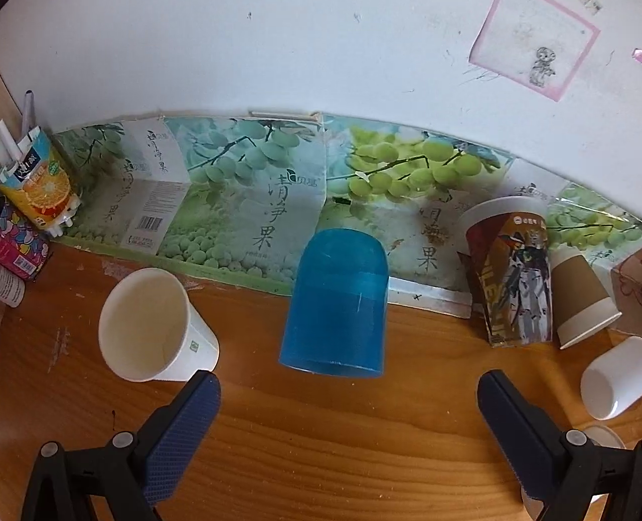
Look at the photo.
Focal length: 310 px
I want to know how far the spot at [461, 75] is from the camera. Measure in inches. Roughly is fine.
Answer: 6
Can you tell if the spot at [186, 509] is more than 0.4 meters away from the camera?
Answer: no
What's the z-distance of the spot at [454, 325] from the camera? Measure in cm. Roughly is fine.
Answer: 25
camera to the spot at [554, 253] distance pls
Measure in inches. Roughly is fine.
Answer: 9
